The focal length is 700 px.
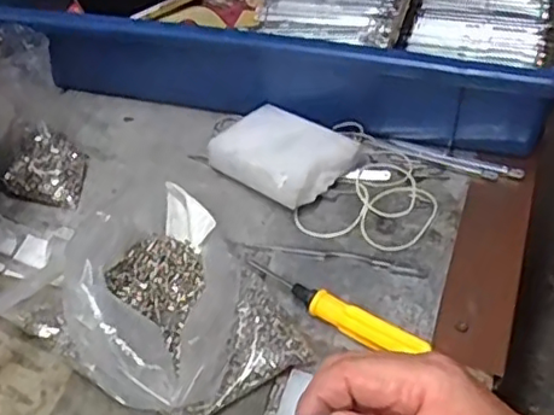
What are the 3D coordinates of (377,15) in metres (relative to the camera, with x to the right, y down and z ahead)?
(0.075, -0.145, 0.529)

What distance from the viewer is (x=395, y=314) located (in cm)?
38.9

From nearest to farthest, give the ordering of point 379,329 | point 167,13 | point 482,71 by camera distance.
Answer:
point 379,329
point 482,71
point 167,13

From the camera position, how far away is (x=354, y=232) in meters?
0.429

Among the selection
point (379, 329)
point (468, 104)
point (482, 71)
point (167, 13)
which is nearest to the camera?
point (379, 329)

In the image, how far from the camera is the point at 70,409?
14.19 inches

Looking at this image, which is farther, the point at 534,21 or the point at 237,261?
the point at 534,21

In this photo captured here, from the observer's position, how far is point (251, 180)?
0.443 metres

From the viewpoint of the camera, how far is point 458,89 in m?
0.420

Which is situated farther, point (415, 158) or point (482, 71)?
point (415, 158)

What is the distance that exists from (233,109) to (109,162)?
9.8 centimetres

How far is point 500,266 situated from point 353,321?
0.312 ft

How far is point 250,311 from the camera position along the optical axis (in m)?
0.376

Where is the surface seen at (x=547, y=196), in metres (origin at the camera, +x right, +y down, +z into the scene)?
(0.483, -0.020, 1.260)

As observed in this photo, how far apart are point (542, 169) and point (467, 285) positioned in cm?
97.9

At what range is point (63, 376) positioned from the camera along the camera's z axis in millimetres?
373

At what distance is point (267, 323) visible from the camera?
37.1 cm

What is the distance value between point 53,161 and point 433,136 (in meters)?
0.253

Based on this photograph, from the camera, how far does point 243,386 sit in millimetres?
356

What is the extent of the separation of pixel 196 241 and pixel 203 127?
12.2cm

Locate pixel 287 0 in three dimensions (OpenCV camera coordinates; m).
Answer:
(0.008, -0.161, 0.544)

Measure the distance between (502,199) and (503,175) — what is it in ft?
0.059

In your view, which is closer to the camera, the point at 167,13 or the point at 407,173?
the point at 407,173
